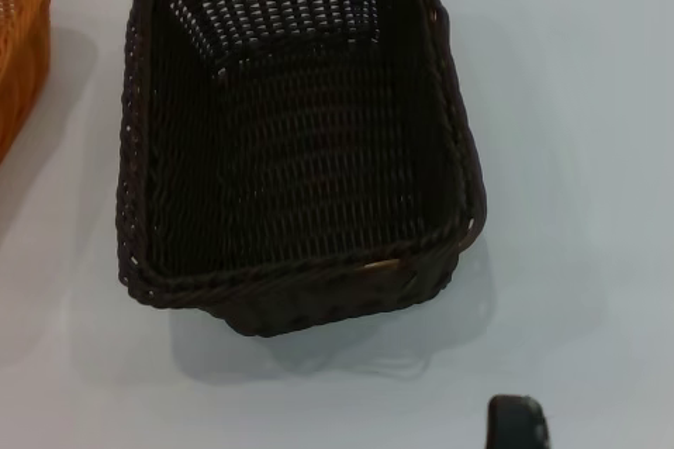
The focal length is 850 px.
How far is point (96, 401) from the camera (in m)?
0.497
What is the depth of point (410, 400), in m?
0.493
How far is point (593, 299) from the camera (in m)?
0.525
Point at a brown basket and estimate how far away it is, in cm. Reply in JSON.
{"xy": [301, 189], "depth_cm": 56.4}
